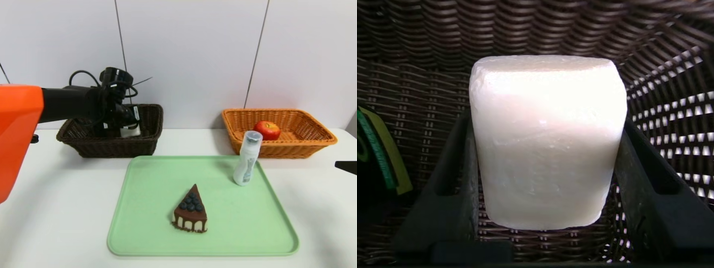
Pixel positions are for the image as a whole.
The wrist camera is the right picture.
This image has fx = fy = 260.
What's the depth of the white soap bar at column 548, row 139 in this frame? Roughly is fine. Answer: 11 cm
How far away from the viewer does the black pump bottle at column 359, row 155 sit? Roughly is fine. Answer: 12 cm
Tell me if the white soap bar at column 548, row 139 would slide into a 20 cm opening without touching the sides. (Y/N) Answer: Y
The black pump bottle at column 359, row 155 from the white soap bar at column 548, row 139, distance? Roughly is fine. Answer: 9 cm
